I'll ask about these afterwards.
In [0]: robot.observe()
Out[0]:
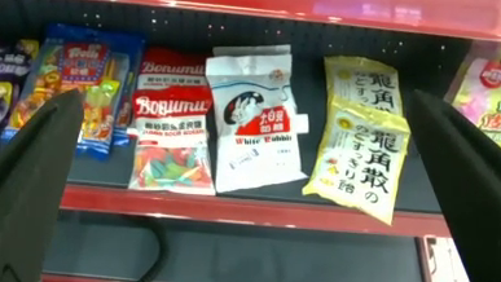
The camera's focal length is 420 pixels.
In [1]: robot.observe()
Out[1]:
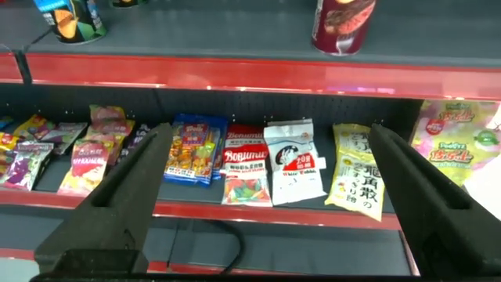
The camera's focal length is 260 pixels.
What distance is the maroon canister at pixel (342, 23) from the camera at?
29.8 centimeters
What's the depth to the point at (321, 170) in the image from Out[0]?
65.9 centimeters
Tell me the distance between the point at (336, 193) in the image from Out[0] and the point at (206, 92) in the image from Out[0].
24.9 centimeters
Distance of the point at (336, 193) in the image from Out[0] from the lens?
64.4 centimeters
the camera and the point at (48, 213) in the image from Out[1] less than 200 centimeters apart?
yes
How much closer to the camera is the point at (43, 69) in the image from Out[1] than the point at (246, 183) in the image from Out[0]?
29.3 centimeters
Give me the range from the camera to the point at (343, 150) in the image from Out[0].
68.1 centimeters
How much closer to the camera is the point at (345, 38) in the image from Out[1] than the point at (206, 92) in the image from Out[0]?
36.3 centimeters
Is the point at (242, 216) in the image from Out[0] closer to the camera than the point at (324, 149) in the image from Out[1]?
yes
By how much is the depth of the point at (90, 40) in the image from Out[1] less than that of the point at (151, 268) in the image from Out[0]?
57.3 centimeters
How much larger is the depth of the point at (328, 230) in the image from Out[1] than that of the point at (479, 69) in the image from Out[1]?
68.8 centimeters
